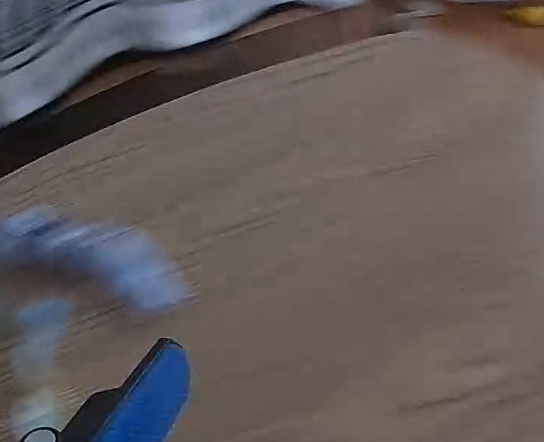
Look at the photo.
How far back from the lens is the spot at [436, 174]? (in m)
=> 0.363 m
closer one? the spot at [308, 31] / the spot at [21, 146]
=> The spot at [21, 146]
How far does the camera sit from the spot at [28, 180]? (in m)
=> 0.441 m
